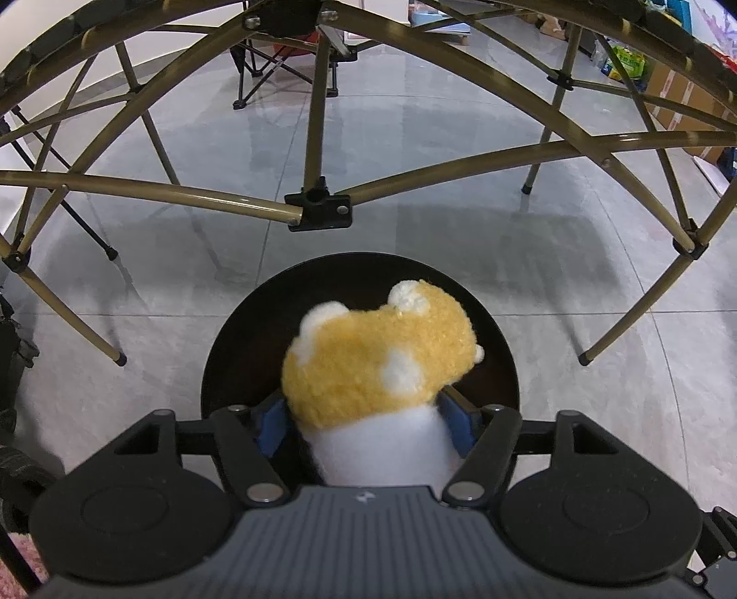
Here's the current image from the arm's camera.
The picture puts the grey tiled floor at 576,257 at a depth of 0.61 metres.
The picture puts the plush toy at 377,364 at a depth of 0.12 metres.
In camera coordinates, the black bin at 231,364 has a depth of 0.24 metres.
The direct distance between the grey tiled floor at 576,257 and the black bin at 231,364 works out to 0.67 metres.
